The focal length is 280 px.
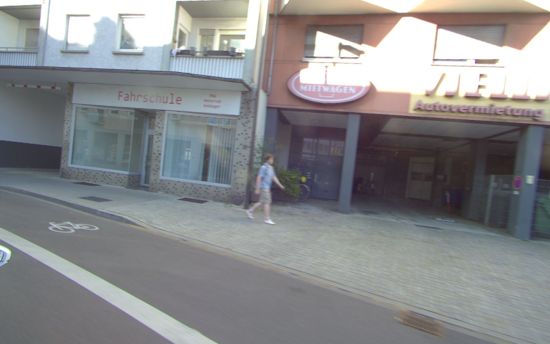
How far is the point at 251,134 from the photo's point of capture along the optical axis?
9596mm

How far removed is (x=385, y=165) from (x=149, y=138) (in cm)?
1884

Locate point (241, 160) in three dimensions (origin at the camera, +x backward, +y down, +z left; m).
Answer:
(-9.66, -0.62, 1.21)

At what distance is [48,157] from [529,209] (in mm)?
21329

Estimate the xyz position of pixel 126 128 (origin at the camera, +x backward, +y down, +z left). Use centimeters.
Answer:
(-1410, -247, 747)

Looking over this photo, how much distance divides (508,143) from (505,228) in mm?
4072

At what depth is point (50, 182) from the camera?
9.88 m

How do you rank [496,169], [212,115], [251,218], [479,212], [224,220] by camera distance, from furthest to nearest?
[496,169] → [479,212] → [212,115] → [251,218] → [224,220]

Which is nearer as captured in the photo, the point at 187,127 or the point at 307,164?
the point at 187,127

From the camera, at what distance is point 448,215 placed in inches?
536

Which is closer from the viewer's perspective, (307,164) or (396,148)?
(307,164)

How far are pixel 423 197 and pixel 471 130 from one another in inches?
446

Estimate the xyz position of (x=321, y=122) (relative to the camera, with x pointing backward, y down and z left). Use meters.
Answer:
(-13.04, -2.53, -2.10)

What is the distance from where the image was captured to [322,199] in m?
13.8

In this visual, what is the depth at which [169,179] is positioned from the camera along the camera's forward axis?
406 inches

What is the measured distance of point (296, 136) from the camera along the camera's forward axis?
1454 cm

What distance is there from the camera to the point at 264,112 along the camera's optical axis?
10.7 meters

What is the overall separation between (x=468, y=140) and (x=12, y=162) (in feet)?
71.2

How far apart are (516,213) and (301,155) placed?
28.6ft

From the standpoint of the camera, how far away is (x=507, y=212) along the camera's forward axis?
966 cm

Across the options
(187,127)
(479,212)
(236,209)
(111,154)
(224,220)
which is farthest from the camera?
(111,154)

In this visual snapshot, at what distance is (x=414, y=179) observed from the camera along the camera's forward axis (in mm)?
23713

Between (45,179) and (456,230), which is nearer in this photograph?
(456,230)
